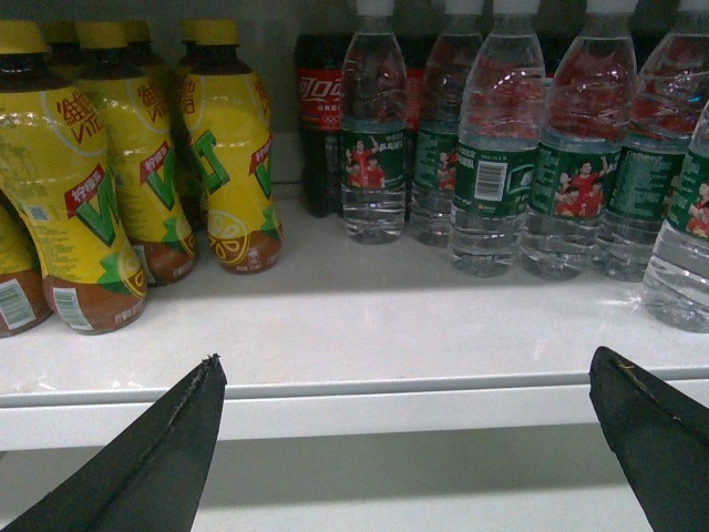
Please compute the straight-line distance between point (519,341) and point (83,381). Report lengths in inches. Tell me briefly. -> distance from point (519,341) to point (83,381) is roughly 11.9 inches
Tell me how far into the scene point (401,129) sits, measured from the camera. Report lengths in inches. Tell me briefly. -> The camera sees point (401,129) at a depth of 16.1 inches.
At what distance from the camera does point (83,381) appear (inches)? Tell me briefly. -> The range from the camera to point (83,381) is 11.5 inches.
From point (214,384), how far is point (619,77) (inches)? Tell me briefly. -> The distance of point (214,384) from point (619,77) is about 13.9 inches.
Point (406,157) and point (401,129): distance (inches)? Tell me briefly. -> Point (406,157) and point (401,129) are 1.3 inches apart.
